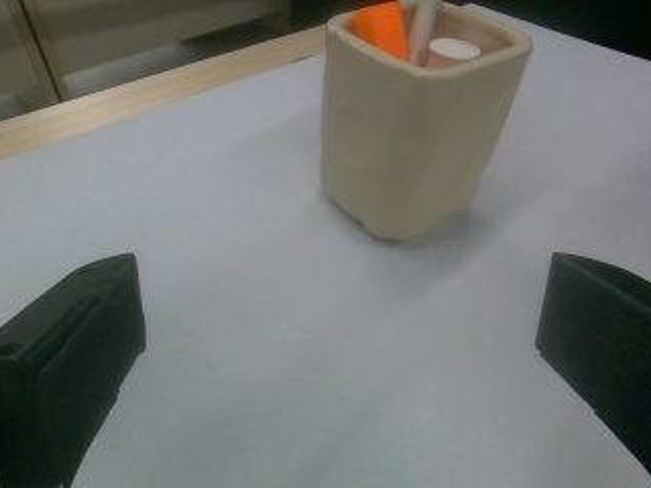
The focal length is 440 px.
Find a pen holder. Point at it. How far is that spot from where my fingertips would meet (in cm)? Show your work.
Where the fingertips would meet: at (333, 273), depth ≈ 11.4 cm
Pen holder: at (418, 112), depth ≈ 19.4 cm
Forward = object depth - fingertip depth = 19.4 - 11.4 = 8.0 cm
Right of the fingertips ≈ 4.4 cm
Down from the fingertips ≈ -6.5 cm
Distance = sqrt(forward^2 + right^2 + down^2) = sqrt(8.0^2 + 4.4^2 + (-6.5)^2) = 11.2 cm
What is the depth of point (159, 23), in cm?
148.6
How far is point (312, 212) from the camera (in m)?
0.28
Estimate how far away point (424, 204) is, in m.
0.24
